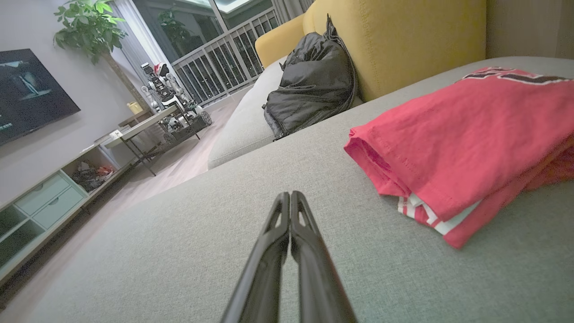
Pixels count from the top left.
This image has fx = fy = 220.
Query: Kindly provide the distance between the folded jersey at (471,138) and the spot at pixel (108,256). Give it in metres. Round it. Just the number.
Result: 0.56
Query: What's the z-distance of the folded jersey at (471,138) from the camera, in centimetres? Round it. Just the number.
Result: 19
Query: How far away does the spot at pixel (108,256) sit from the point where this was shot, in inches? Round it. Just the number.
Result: 16
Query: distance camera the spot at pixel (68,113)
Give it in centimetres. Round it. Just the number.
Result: 251
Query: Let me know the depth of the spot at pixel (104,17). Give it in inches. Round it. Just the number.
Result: 123
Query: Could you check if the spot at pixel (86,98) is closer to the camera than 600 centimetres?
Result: Yes
